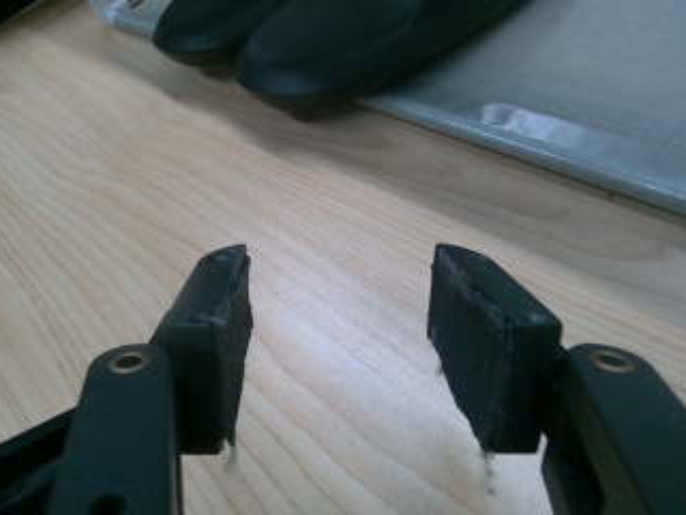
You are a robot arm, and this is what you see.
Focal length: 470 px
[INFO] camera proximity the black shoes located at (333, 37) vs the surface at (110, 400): surface at (110, 400)
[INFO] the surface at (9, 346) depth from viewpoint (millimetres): 200
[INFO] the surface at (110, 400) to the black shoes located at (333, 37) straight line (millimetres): 204
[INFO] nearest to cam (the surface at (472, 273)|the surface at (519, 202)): surface at (472, 273)
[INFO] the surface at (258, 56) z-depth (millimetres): 224
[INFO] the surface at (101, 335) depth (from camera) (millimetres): 193
